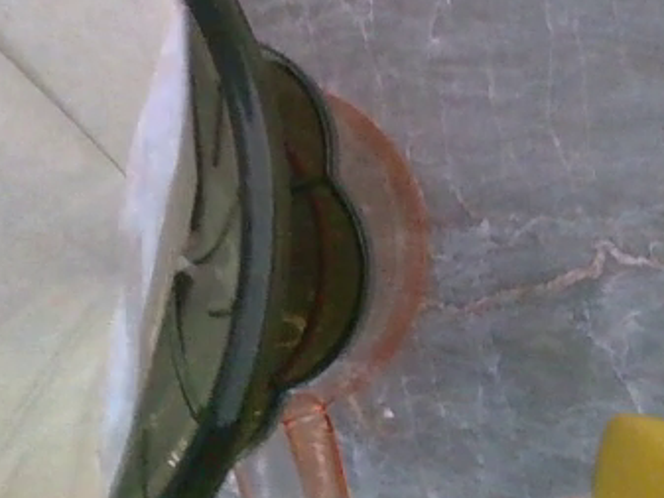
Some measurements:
Looking through the camera, pixel (x=556, y=414) is about 23.7 cm away.
From the camera's viewpoint, the closer of pixel (x=458, y=42) and pixel (x=661, y=487) is pixel (x=661, y=487).
Pixel (x=300, y=264) lies at a distance from pixel (x=661, y=487) of about 8.2 cm.
